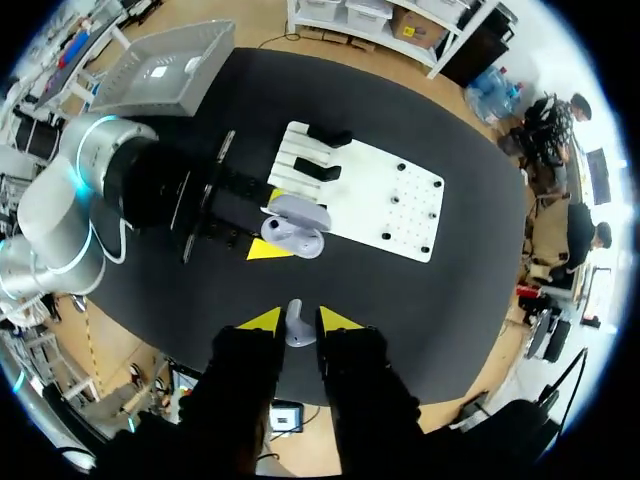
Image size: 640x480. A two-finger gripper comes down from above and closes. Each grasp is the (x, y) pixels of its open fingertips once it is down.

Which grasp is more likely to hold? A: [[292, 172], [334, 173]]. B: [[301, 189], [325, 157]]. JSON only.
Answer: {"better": "B", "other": "finger_hits_object"}

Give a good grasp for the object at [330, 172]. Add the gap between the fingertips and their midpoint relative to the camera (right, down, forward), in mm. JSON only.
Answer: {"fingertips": [[311, 185], [319, 160]], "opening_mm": 42, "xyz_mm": [11, -90, 306]}

